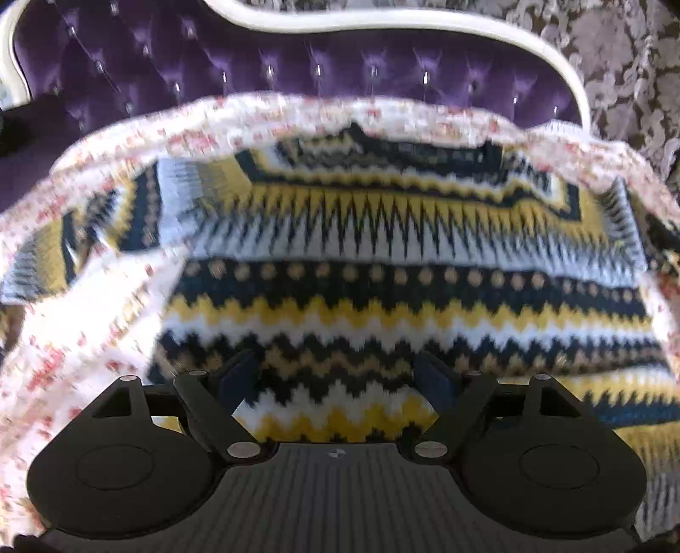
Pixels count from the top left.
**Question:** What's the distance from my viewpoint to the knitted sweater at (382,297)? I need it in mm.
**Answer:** approximately 181 millimetres

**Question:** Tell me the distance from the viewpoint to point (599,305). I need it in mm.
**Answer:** approximately 178 millimetres

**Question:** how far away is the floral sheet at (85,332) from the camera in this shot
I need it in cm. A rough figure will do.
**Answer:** approximately 19 centimetres

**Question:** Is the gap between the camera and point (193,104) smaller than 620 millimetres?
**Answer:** yes

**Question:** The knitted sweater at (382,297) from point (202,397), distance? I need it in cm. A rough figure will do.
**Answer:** approximately 12 centimetres

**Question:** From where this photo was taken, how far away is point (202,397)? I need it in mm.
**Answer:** approximately 81 millimetres

